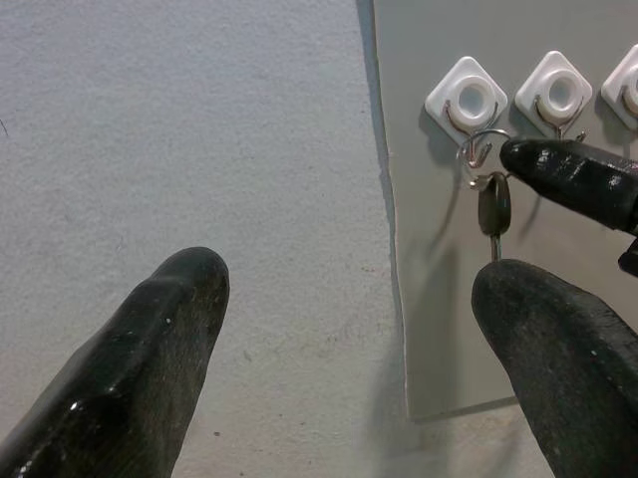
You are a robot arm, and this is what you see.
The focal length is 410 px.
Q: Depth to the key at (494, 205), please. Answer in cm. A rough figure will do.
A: Somewhere near 24 centimetres.
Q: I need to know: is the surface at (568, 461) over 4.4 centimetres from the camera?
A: yes
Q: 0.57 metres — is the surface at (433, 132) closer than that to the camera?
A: yes
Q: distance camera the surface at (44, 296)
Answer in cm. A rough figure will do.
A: Maybe 23 centimetres.
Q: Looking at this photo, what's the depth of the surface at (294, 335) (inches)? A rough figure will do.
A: 10 inches.
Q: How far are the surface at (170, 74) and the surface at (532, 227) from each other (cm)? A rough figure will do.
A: approx 25 centimetres
